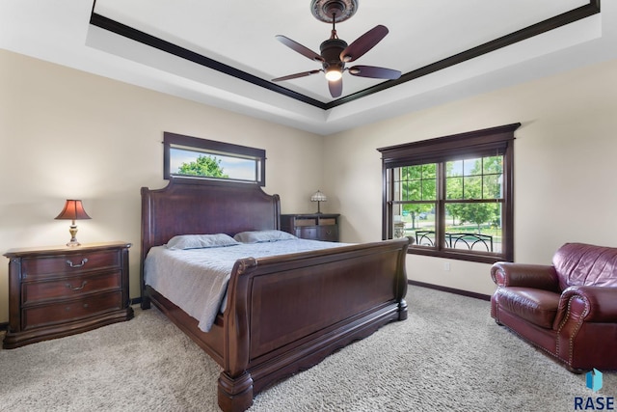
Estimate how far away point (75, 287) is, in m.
2.766
